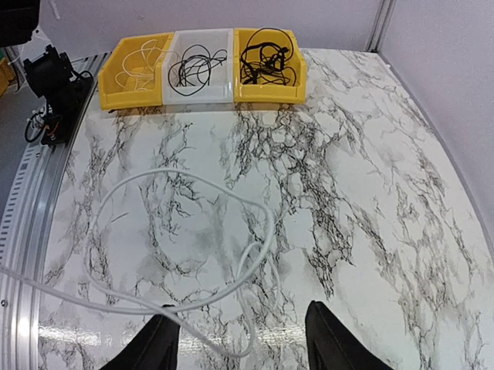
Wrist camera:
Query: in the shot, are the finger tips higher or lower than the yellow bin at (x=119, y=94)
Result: In the shot, the finger tips appear lower than the yellow bin at (x=119, y=94).
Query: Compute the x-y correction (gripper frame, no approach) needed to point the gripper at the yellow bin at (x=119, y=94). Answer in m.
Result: Shift 0.213 m left and 0.045 m up.
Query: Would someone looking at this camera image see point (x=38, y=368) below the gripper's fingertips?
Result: Yes.
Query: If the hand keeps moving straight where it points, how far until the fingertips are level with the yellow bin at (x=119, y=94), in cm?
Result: 38.4 cm ahead.
